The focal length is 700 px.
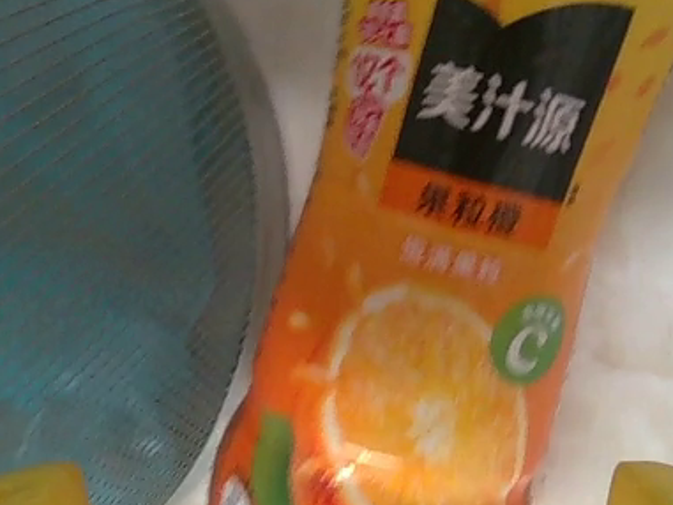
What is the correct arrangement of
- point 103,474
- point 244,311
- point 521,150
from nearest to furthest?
point 521,150, point 103,474, point 244,311

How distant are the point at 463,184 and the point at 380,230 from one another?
0.050 ft

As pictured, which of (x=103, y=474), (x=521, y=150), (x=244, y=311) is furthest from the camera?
(x=244, y=311)

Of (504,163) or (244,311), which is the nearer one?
(504,163)

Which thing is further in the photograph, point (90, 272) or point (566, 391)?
point (566, 391)

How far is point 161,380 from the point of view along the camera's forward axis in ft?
0.487

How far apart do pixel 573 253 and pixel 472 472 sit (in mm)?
40

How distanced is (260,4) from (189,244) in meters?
0.079

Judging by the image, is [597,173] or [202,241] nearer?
[597,173]

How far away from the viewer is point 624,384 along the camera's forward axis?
0.152m

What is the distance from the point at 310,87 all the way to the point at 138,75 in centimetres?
5.8

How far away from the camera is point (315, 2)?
0.182 m

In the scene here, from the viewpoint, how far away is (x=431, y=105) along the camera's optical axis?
0.354 ft

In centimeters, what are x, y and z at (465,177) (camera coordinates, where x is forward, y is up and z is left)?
(10.8, 1.2, -2.0)

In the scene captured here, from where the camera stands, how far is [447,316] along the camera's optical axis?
4.39 inches

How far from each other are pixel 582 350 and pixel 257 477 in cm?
7.8

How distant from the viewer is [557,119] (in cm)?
10.5

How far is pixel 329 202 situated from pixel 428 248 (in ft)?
0.063

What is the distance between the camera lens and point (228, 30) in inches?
7.20

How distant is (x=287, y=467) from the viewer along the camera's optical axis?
120 mm

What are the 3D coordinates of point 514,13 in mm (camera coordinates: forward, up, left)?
(101, 35, -26)

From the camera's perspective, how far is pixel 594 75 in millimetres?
104

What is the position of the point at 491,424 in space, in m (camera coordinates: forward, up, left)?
(0.114, -0.028, -0.026)
